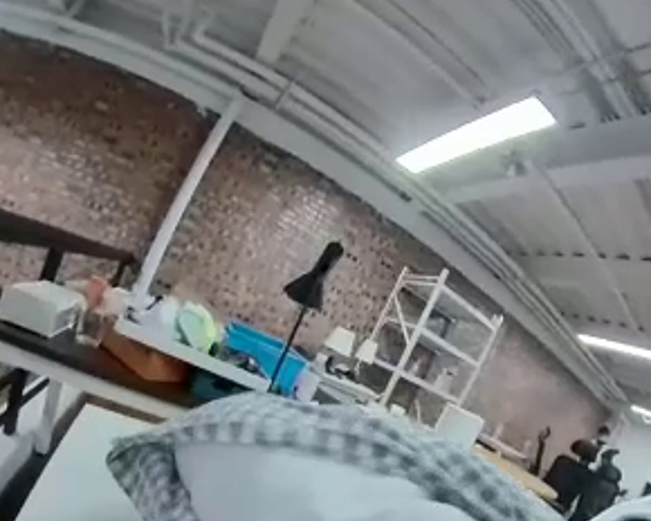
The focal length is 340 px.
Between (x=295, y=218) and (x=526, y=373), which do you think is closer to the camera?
(x=295, y=218)

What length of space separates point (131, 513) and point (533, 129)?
2.06 metres

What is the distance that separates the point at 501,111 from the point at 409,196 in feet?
6.36

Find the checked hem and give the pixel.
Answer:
(324, 441)

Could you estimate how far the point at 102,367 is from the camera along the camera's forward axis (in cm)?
63.9

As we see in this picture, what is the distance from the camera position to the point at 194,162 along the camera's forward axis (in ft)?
9.41

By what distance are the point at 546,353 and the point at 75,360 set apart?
558.4cm

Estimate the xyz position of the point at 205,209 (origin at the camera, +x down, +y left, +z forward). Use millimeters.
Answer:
(-455, 994, 2866)

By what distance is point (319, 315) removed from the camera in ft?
10.46

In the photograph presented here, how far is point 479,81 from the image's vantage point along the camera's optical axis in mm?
2233

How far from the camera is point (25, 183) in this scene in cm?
233.5

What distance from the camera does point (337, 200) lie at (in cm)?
332.6

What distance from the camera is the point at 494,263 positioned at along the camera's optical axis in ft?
12.07

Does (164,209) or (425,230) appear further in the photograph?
(425,230)

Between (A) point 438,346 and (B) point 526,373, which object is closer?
(A) point 438,346

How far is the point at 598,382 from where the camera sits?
4.73 metres

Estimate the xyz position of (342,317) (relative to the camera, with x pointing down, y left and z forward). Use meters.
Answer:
(0.543, -0.166, 3.276)

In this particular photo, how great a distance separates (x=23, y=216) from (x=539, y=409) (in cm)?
606.0
